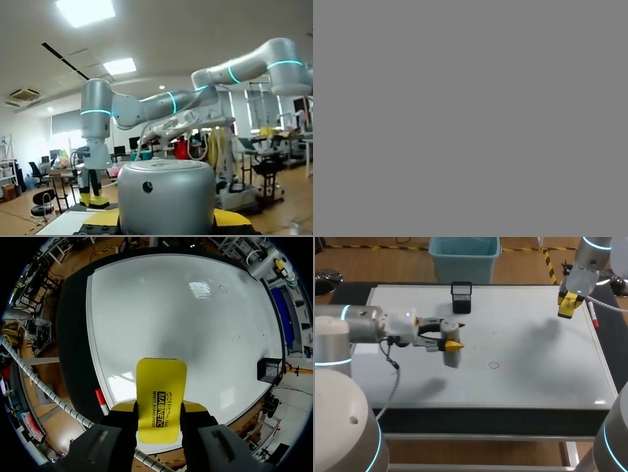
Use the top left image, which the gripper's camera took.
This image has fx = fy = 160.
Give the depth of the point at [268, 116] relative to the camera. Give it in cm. 397.1 centimeters
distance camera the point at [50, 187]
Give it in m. 3.910 meters
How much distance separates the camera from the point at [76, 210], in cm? 59.8 centimeters
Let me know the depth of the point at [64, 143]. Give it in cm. 488.2 centimeters
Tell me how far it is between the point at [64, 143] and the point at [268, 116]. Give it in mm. 6598 millimeters
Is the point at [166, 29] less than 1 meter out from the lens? Nope
